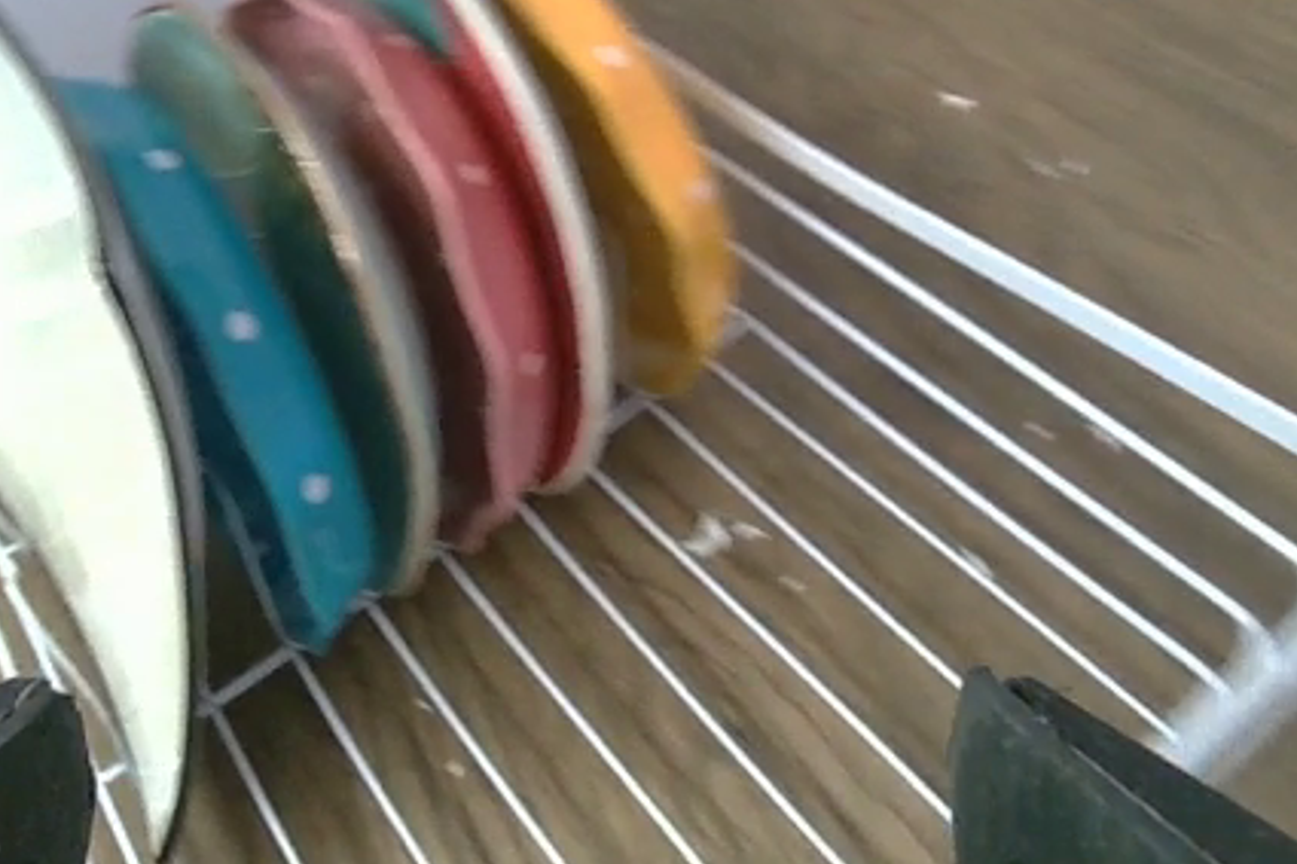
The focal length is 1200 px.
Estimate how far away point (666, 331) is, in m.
0.365
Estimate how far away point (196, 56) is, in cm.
35.9
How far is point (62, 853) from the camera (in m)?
0.093
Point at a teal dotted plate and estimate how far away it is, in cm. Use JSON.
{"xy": [276, 456], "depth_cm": 29.4}
